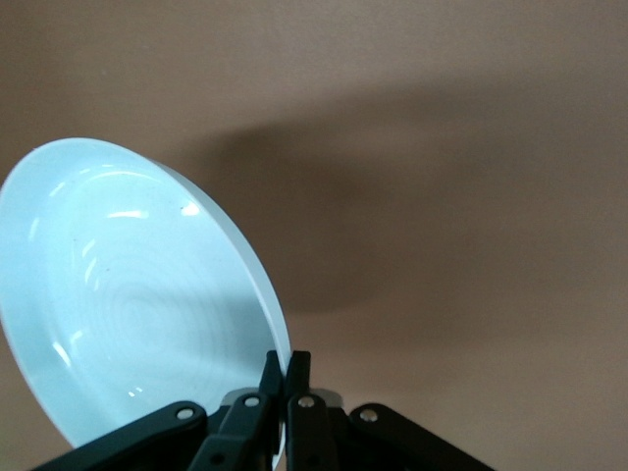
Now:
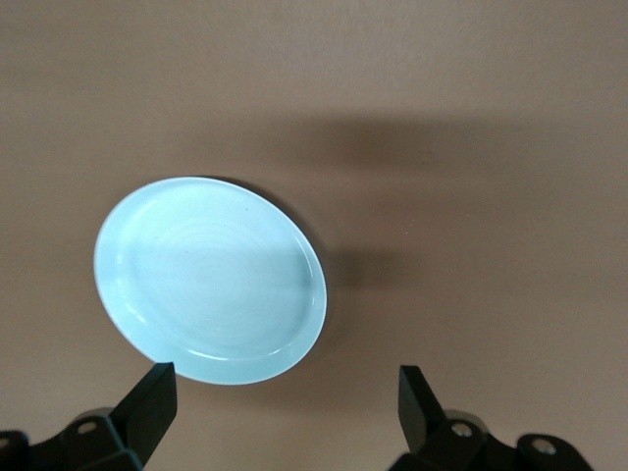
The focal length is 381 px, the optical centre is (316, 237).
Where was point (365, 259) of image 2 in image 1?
[469, 254]
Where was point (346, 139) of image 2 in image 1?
[447, 167]
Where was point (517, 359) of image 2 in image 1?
[602, 314]
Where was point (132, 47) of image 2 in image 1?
[277, 127]
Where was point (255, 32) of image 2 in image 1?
[371, 102]
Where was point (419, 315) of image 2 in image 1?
[516, 291]
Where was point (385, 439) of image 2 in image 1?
[496, 395]
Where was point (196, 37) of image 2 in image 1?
[326, 112]
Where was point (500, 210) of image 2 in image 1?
[575, 200]
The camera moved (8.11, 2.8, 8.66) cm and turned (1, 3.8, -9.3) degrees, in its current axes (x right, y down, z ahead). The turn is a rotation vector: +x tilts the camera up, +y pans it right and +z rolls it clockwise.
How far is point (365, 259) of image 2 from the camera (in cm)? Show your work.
Same point in image 1: (469, 254)
Lens distortion: small
Without the rotation = (469, 254) rotated by (-1, -3.8, 9.3) degrees = (436, 282)
Disparity in x = 436 - 365 = 71 px
Pixels from centre = 436 - 316 = 120 px
Depth = (focal length * move right - pixels from centre * move ahead) / disparity = (381 * 8.11 - 120 * 8.66) / 71 = (3089.91 - 1039.2) / 71 = 2050.71 / 71 = 28.9 cm
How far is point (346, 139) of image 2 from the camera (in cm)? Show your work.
Same point in image 1: (447, 167)
Lens distortion: small
Without the rotation = (447, 167) rotated by (-1, -3.8, 9.3) degrees = (428, 195)
Disparity in x = 428 - 346 = 82 px
Pixels from centre = 428 - 316 = 112 px
Depth = (focal length * move right - pixels from centre * move ahead) / disparity = (381 * 8.11 - 112 * 8.66) / 82 = (3089.91 - 969.92) / 82 = 2119.99 / 82 = 25.9 cm
